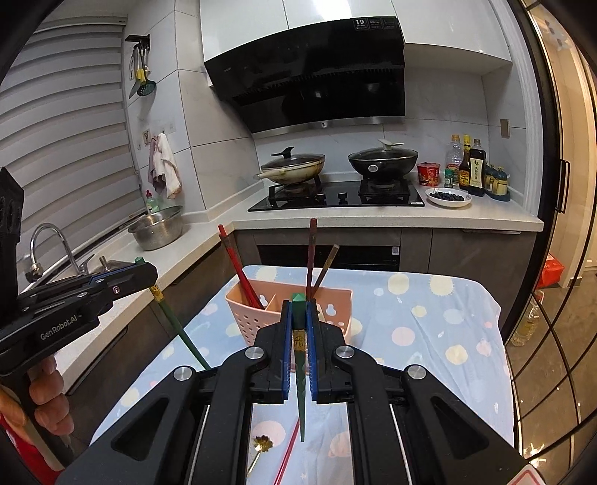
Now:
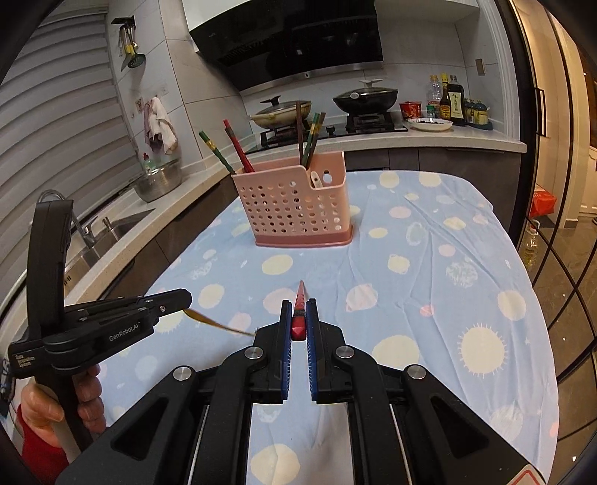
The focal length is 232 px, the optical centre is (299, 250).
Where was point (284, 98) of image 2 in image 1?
[297, 149]
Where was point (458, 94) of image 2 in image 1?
[480, 161]
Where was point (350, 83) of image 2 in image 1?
[368, 138]
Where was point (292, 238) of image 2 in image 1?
hidden
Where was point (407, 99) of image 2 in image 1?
[425, 160]
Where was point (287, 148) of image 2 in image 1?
[295, 215]
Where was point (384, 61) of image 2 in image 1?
[406, 116]
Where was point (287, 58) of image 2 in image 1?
[305, 100]
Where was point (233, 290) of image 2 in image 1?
hidden
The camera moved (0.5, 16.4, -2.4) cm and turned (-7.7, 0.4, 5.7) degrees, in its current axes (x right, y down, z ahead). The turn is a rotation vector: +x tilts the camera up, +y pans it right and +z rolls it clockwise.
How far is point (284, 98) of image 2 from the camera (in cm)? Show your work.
Match in image 1: (297, 149)
Lens distortion: too large to triangulate
Depth ≈ 121.2 cm
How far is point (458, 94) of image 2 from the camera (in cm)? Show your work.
Match in image 1: (480, 161)
Lens distortion: too large to triangulate
Depth ≈ 70.5 cm
